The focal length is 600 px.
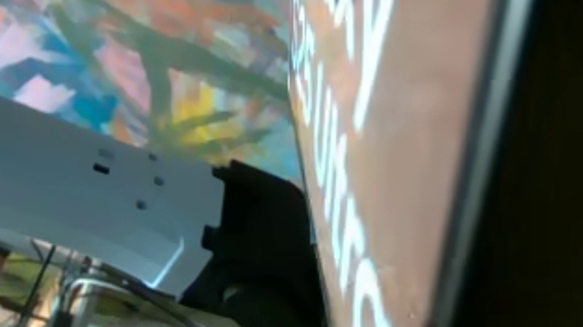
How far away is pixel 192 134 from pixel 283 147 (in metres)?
0.19

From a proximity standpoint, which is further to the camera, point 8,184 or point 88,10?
point 88,10

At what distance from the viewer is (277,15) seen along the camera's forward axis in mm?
953

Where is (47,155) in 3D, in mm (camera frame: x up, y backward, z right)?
(4, -302, -117)

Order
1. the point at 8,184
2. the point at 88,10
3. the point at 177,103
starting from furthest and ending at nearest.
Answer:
the point at 177,103, the point at 88,10, the point at 8,184

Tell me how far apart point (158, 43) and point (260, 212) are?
773 millimetres

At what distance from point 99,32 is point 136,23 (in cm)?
7.8

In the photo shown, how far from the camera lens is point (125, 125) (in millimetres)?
1273

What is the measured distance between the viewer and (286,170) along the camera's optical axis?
1308 mm

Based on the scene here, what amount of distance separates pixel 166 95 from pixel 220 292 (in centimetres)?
88.4

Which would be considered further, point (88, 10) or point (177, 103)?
point (177, 103)

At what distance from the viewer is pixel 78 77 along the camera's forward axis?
1.17 m

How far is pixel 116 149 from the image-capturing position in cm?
32.3

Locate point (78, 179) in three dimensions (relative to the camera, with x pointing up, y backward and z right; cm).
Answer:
(-0.8, -30.5, -10.3)

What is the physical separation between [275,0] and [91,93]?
1.533 feet

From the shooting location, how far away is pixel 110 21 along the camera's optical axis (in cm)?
103.2

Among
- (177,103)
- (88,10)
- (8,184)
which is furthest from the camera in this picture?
(177,103)

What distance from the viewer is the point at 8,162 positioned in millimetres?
293

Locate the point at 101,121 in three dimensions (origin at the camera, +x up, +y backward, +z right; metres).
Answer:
(0.085, -1.272, -0.386)

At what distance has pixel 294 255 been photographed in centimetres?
34.4

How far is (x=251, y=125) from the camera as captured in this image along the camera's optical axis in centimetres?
120.1

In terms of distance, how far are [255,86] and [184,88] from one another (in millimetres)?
139
